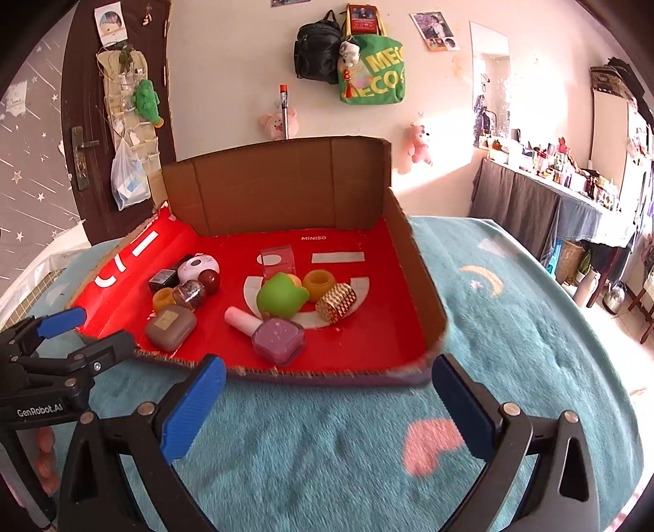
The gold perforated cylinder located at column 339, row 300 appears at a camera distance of 21.5 centimeters.
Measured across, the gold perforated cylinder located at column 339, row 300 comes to 2.5 centimeters.
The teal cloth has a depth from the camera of 13.3 centimeters.
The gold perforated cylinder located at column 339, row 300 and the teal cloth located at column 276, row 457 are 13.6 centimeters apart.
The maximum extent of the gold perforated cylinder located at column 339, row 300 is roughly 3.8 centimeters.
